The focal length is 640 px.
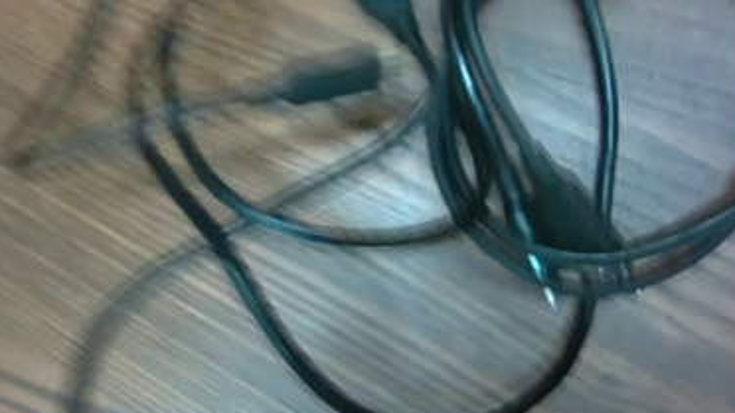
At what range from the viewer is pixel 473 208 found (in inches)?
8.23

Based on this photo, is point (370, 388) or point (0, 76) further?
point (0, 76)

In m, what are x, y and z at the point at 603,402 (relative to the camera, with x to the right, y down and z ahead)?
(0.070, 0.059, 0.201)

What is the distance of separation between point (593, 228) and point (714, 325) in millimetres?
42

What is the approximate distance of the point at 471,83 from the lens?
0.210m

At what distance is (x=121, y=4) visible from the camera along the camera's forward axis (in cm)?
23.3

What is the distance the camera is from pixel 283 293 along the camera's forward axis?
0.218 metres

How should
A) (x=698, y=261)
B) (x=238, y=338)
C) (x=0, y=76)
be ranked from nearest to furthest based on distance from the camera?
1. (x=698, y=261)
2. (x=238, y=338)
3. (x=0, y=76)

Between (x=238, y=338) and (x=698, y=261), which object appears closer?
(x=698, y=261)

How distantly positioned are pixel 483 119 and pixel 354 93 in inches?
1.67

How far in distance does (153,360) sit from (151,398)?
1.4 centimetres

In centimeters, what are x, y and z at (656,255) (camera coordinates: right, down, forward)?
(8.3, 1.5, 19.9)

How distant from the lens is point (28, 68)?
0.239 metres

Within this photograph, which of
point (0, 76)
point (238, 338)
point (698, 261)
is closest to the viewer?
point (698, 261)

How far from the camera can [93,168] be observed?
0.232 m

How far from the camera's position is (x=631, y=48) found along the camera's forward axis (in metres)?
0.205

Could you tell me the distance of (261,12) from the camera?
8.83 inches

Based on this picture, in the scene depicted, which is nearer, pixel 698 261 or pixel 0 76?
pixel 698 261

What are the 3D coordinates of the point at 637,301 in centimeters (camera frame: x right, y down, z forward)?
(7.9, 2.8, 20.1)

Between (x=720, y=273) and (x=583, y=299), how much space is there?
1.46 inches

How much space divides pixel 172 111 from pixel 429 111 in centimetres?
9.2

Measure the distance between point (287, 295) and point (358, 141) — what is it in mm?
57

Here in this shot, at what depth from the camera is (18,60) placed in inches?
9.44
